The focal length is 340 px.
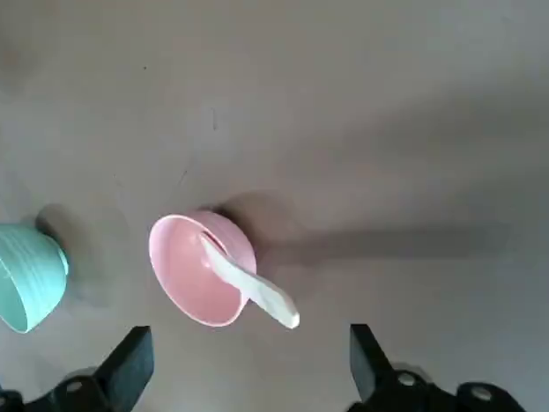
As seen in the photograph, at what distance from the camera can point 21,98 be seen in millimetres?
501

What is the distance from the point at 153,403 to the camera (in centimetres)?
63.4

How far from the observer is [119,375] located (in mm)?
108

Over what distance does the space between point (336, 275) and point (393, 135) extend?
134 mm

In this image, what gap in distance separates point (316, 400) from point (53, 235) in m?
0.53

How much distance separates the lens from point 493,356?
0.26 metres

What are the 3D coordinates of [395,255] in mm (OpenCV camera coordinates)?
(96, 39, 271)

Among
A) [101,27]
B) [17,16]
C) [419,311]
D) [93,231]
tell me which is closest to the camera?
[419,311]

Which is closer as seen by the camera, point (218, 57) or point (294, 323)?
point (294, 323)

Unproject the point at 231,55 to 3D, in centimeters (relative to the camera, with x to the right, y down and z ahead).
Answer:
(-3.6, -12.7, 28.7)

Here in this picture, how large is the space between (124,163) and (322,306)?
0.29 meters

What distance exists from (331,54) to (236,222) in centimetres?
18.4

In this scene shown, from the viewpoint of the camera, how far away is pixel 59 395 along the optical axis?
92mm

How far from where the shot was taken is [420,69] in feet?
0.71

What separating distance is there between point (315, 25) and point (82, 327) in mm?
730

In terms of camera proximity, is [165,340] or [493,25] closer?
[493,25]

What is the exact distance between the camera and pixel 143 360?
12.7cm

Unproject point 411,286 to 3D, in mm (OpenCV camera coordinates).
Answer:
(110, 64, 272)

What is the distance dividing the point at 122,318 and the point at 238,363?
0.841 feet

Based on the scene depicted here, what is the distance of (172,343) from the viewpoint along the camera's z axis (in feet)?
1.69

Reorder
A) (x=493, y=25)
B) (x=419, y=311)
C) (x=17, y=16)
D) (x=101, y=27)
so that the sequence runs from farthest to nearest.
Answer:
(x=17, y=16), (x=101, y=27), (x=419, y=311), (x=493, y=25)

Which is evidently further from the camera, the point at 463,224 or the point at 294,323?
the point at 463,224

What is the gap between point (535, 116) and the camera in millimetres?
195
